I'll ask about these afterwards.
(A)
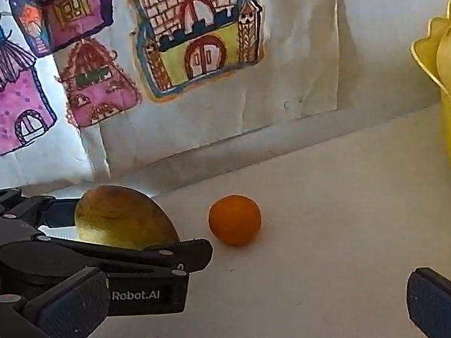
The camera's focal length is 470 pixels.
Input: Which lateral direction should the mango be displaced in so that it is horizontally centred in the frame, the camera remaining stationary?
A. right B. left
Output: A
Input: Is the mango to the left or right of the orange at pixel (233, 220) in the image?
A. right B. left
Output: B
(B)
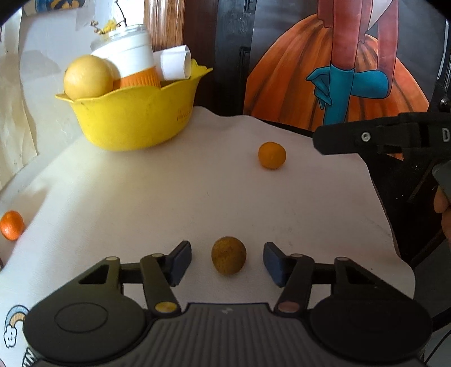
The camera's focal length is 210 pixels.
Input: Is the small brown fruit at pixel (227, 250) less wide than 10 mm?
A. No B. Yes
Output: A
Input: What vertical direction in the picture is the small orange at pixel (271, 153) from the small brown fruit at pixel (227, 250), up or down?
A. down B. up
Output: B
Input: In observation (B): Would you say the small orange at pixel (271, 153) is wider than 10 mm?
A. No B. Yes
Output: B
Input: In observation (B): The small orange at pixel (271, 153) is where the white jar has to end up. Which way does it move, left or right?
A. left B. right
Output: B
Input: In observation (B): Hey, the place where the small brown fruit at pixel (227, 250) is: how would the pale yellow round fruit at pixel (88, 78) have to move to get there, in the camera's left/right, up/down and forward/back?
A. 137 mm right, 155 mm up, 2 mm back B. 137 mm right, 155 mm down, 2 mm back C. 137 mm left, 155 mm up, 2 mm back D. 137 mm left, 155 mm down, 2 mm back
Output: B
